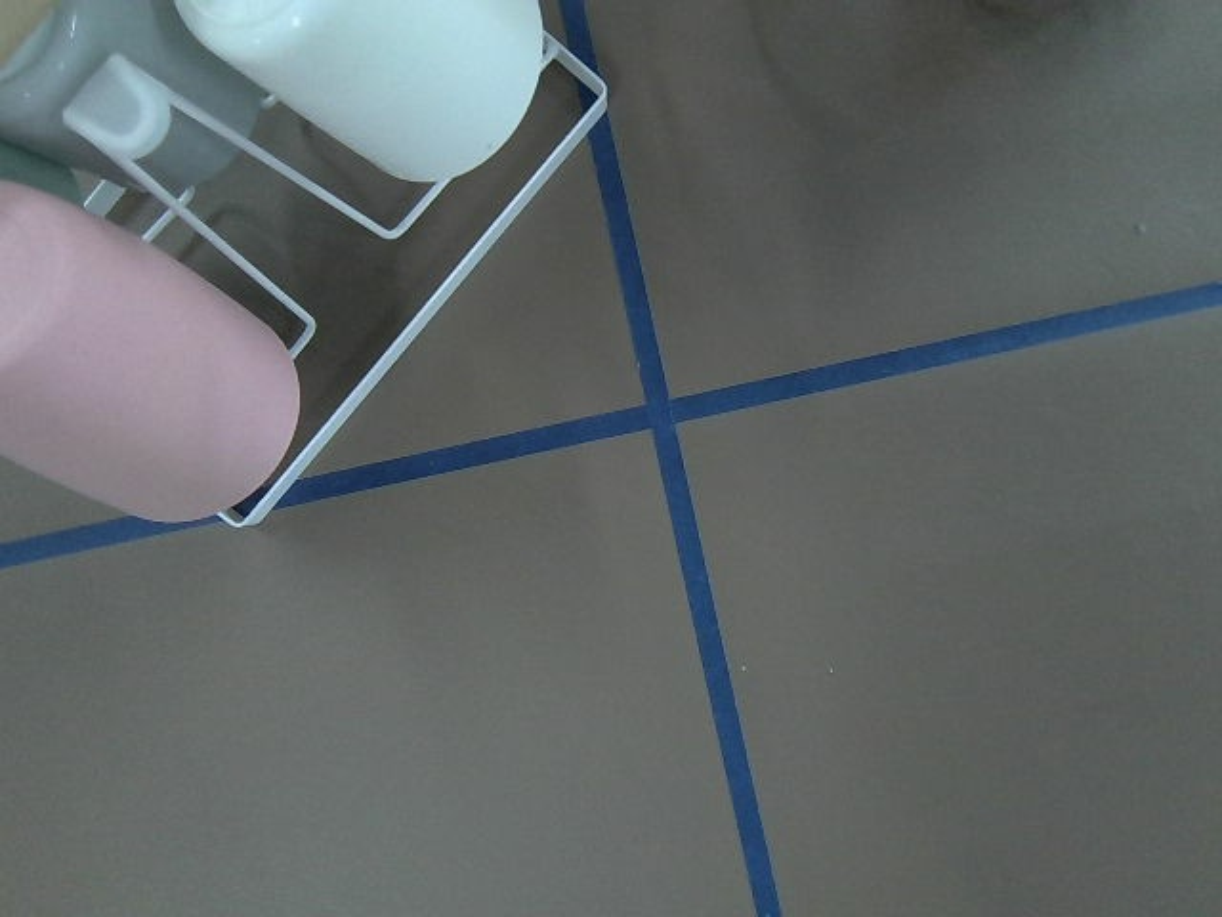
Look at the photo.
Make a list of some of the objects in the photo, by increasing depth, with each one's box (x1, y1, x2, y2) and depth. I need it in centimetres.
gray mug: [0, 0, 263, 191]; 20.7 cm
pink cup: [0, 181, 300, 522]; 23.1 cm
white cup: [176, 0, 542, 181]; 24.1 cm

